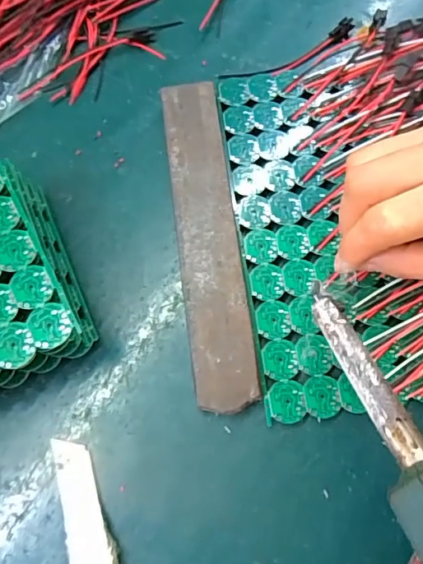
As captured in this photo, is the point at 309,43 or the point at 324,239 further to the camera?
the point at 309,43

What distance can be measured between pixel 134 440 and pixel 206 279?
9.3 cm

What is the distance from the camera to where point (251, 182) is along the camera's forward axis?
0.291 metres

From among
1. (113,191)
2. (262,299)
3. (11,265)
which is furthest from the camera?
(113,191)

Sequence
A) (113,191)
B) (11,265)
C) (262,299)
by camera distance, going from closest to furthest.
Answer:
(11,265), (262,299), (113,191)

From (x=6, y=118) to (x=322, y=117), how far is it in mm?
207

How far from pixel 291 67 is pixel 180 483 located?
0.878ft

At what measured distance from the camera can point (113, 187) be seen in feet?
1.006

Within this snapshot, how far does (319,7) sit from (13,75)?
8.60 inches

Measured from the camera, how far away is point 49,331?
0.765ft

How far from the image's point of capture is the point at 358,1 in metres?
0.328

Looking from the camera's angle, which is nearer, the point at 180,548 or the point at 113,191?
the point at 180,548

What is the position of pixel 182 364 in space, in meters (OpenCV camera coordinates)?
(-0.016, 0.046, 0.271)

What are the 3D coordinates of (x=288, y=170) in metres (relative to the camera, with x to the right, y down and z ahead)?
(0.047, -0.068, 0.291)

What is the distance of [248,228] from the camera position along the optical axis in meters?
0.283

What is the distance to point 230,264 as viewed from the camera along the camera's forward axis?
0.269 meters

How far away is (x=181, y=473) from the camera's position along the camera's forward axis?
0.833ft

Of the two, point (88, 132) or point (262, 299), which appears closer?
point (262, 299)

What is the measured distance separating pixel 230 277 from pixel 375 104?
0.143m

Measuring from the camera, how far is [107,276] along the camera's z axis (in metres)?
0.289

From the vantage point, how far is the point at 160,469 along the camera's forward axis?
255 millimetres

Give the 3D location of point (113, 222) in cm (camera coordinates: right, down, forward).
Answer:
(-6.0, -3.7, 29.9)

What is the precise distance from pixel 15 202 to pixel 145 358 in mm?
107
